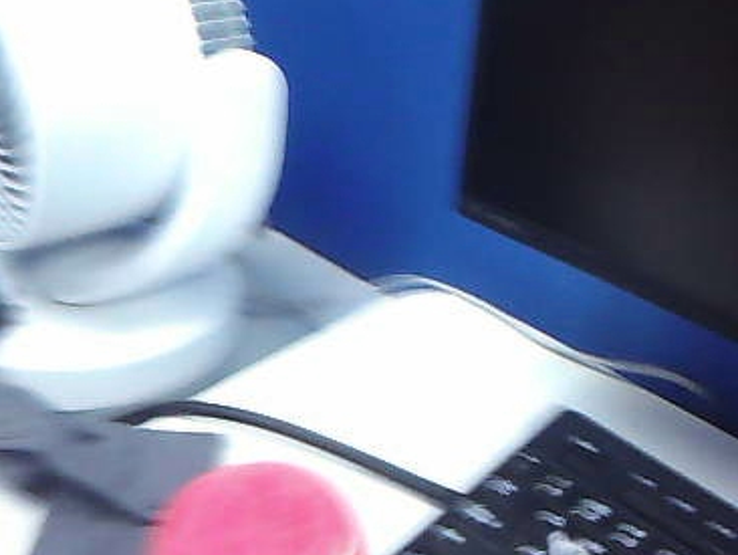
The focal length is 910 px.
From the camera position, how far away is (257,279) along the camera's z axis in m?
0.73

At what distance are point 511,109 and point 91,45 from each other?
216mm

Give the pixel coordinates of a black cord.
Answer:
[321,445]

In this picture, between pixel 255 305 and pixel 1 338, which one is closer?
pixel 1 338

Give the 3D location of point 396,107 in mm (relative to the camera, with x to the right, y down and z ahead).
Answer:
(20, -121, 651)

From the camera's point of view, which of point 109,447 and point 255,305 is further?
point 255,305

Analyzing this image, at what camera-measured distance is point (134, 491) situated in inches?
17.10

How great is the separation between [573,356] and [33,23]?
14.66 inches

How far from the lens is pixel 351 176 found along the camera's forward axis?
0.71 meters

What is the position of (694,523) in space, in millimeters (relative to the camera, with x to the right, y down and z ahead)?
(143, 108, 421)

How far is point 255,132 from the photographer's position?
0.52 meters

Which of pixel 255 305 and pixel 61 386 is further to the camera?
pixel 255 305

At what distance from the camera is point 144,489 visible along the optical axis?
438 mm

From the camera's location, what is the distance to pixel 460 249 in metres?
0.65

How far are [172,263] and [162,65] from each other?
0.12m

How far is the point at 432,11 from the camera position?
1.964 ft

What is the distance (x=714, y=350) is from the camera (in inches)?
21.02

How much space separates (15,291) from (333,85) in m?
0.28
